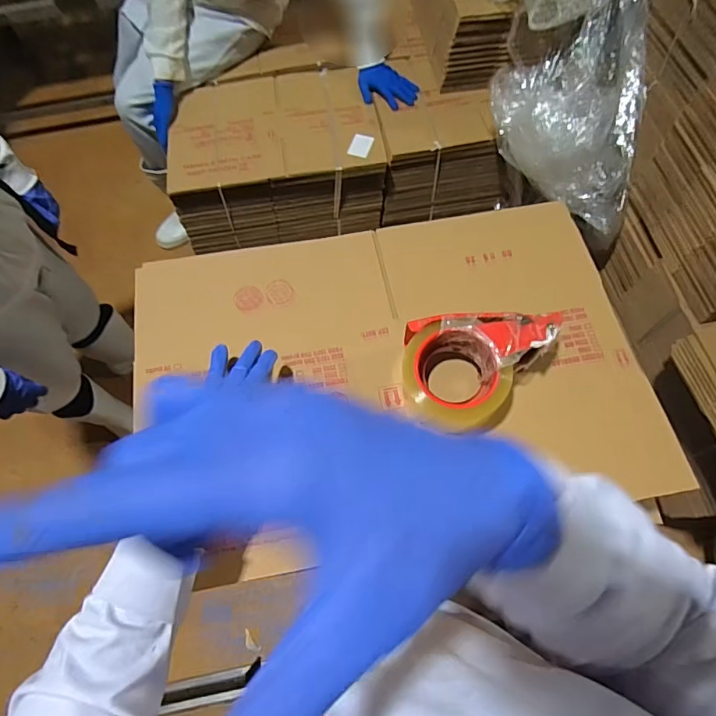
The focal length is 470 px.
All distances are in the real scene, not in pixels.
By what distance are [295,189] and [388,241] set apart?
69.7cm

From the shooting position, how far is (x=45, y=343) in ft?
3.126

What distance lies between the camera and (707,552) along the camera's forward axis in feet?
4.053

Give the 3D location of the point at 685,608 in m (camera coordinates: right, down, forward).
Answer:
(0.165, 0.126, 0.235)

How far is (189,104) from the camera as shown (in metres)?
1.231

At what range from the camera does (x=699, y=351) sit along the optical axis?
85.5cm

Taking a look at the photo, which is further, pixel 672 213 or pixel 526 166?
pixel 526 166

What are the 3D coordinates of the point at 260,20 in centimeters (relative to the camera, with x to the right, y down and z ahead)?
(-25.6, -89.0, 123.7)

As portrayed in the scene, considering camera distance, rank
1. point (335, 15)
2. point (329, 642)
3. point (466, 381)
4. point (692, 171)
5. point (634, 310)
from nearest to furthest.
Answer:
point (329, 642) → point (466, 381) → point (692, 171) → point (634, 310) → point (335, 15)

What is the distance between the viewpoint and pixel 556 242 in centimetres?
56.6

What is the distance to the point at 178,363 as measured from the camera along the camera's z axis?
0.510m

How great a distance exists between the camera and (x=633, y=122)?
3.358 ft

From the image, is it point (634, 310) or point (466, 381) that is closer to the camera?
point (466, 381)

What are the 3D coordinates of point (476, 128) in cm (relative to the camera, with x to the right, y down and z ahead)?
(28.5, -55.4, 113.1)

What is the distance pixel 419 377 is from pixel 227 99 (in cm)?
113.7

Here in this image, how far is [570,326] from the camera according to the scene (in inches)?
20.38

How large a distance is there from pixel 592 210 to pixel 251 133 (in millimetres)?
850

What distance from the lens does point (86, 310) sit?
115.5 cm

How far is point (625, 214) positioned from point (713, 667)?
1.117 m

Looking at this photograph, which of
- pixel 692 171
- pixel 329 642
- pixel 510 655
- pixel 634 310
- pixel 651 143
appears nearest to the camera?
pixel 329 642

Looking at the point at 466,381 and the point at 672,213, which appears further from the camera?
the point at 672,213

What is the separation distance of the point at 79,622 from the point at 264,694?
0.933 feet

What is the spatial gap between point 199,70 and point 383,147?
0.563 m
